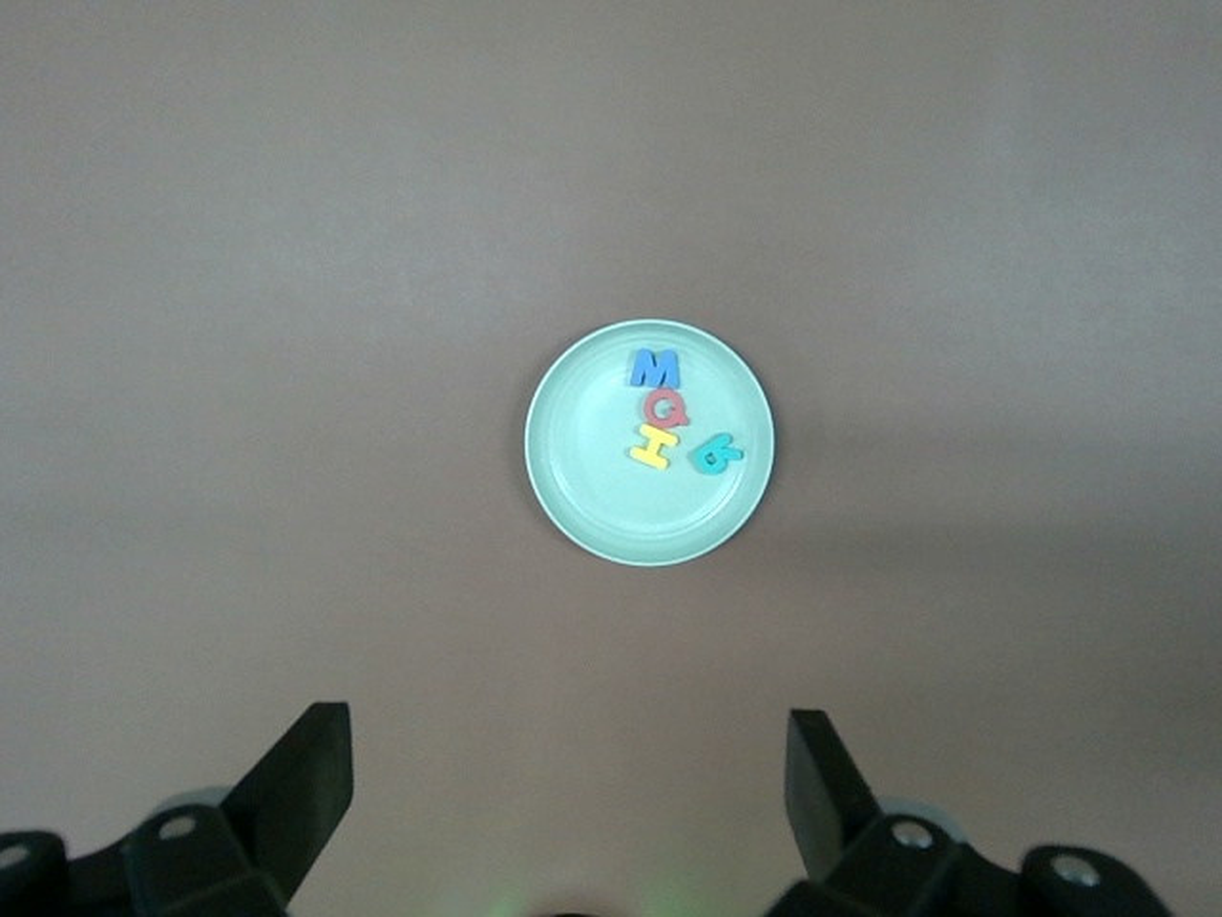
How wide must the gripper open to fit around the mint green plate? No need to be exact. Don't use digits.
one hundred ninety-eight millimetres

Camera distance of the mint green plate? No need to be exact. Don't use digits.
six hundred twenty-five millimetres

